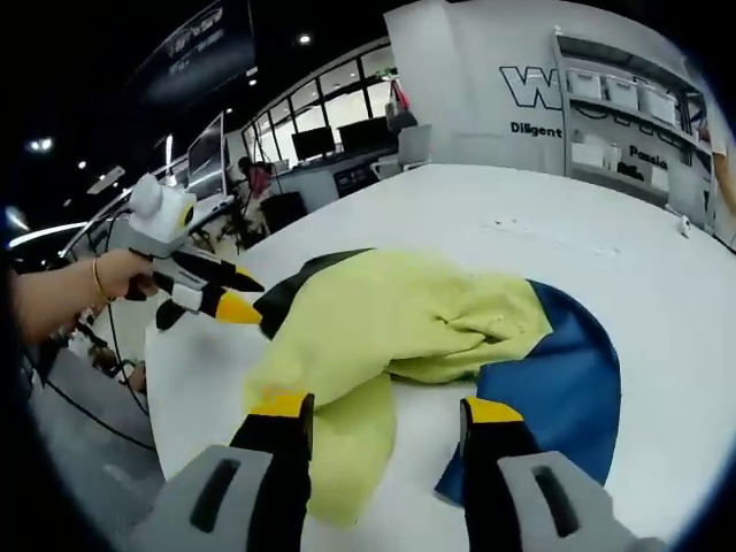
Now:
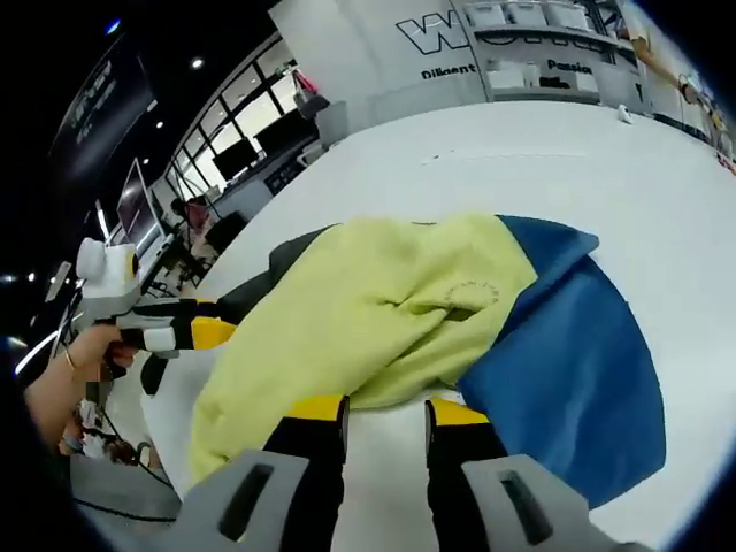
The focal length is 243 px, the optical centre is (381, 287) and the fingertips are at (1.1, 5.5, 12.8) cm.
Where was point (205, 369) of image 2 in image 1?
[221, 335]
